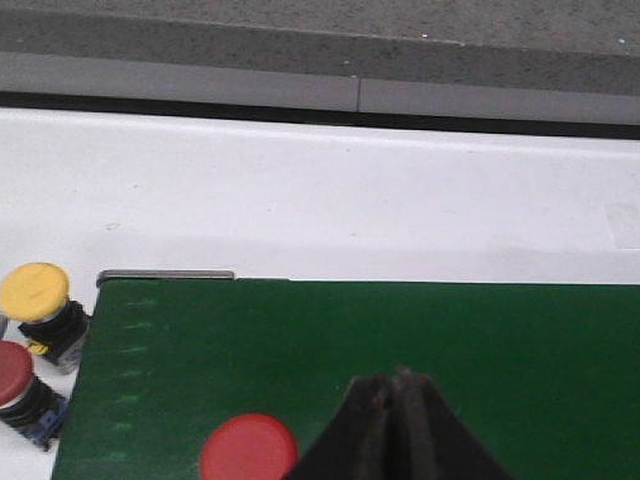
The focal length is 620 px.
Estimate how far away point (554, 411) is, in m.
0.347
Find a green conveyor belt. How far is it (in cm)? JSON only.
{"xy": [574, 379], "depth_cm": 35.8}
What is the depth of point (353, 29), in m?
0.465
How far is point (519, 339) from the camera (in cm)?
36.9
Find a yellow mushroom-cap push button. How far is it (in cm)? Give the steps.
Location: (32, 297)
Opposite edges: (22, 334), (71, 300)
Span in the image = sqrt((71 - 22)**2 + (334 - 300)**2) = 60 px
Actual span ~ 3.4 cm
Distance from the camera = focal length * actual span / span in the image = 620 * 3.4 / 60 = 35.1 cm
